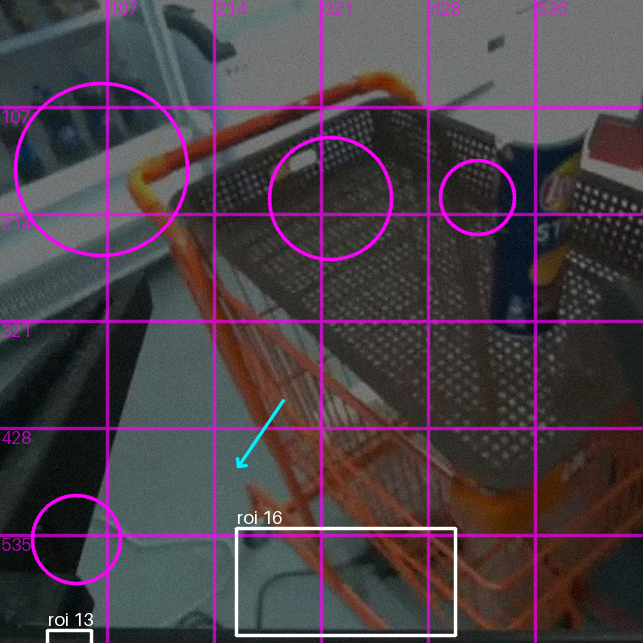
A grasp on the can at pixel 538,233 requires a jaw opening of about 5.7cm.
